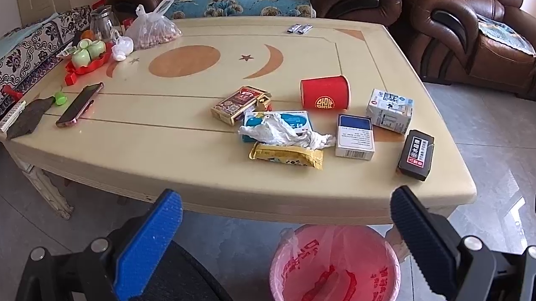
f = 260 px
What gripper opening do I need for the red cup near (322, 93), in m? Approximately 0.060 meters
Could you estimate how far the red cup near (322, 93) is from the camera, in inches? Approximately 18.6 inches
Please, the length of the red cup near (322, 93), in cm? Approximately 9.0 centimeters
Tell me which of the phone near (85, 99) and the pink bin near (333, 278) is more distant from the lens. The pink bin
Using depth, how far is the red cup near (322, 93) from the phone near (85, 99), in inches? Approximately 22.3 inches
